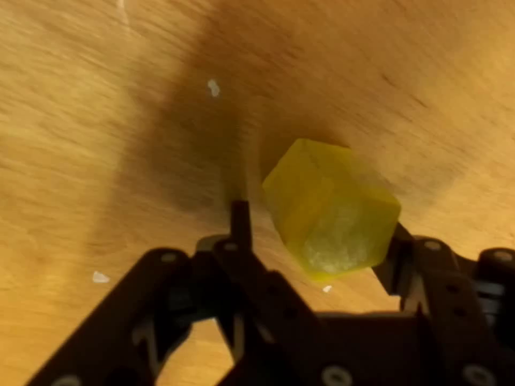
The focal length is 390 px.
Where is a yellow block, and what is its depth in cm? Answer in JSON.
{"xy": [336, 209], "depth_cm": 11.5}
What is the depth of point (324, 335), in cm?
7.7
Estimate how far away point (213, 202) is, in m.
0.17
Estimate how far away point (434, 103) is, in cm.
16.1
